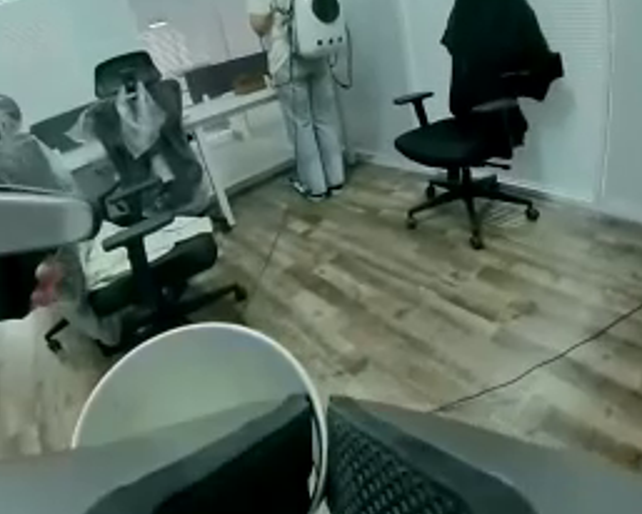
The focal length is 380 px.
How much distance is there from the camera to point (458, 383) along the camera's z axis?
3.745 ft

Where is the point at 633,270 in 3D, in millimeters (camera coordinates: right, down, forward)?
(1279, 86, 1302)

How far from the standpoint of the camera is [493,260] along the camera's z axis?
1.58m

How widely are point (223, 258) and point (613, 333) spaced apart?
185.7 cm

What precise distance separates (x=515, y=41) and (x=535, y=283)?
1039mm

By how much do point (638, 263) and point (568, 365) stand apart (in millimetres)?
675

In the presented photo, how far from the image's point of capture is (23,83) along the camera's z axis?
179.7cm

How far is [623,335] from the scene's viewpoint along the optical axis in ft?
3.57

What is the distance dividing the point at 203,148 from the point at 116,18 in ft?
3.53

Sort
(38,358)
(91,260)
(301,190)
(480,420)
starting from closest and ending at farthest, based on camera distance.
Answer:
(480,420) < (91,260) < (38,358) < (301,190)

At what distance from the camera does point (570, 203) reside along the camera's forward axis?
1767 mm

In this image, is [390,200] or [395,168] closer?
[390,200]

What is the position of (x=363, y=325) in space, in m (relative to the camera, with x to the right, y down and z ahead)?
(0.163, 0.266, 1.450)

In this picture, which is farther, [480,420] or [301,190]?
[301,190]

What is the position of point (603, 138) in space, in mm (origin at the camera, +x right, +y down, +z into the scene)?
(1334, -529, 1479)

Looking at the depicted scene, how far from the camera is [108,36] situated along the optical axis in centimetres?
199.2

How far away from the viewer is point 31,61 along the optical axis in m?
1.77

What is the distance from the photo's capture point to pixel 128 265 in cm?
120.9

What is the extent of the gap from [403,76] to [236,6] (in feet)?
4.52

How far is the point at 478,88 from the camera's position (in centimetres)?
165.5

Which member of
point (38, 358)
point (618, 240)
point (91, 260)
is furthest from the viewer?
point (38, 358)

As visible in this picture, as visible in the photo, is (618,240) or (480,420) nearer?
(480,420)

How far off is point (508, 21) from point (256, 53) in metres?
1.90
